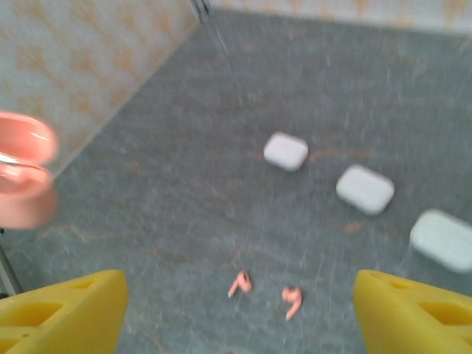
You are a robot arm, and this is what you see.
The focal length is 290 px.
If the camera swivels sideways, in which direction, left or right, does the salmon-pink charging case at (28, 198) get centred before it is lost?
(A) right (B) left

(B) left

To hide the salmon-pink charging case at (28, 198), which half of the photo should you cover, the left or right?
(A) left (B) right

(A) left

